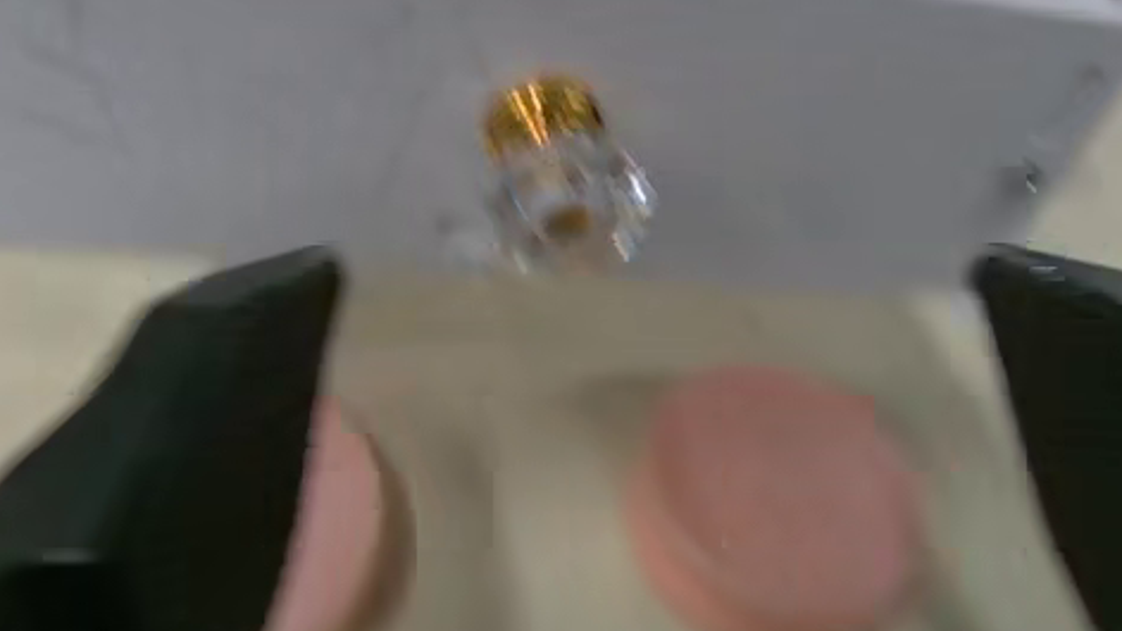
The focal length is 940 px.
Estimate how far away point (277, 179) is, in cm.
11.0
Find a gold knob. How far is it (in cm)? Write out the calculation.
Position in the image: (553, 158)
Edge pixels: (565, 76), (573, 264)
Size in the image = √((573 − 565)² + (264 − 76)²) = 188 px
Actual size ≈ 2.0 cm
Distance from the camera = focal length × actual size ÷ size in the image = 940 × 2.0 ÷ 188 = 10.0 cm
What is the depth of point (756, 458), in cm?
17.3
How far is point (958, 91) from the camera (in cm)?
11.9
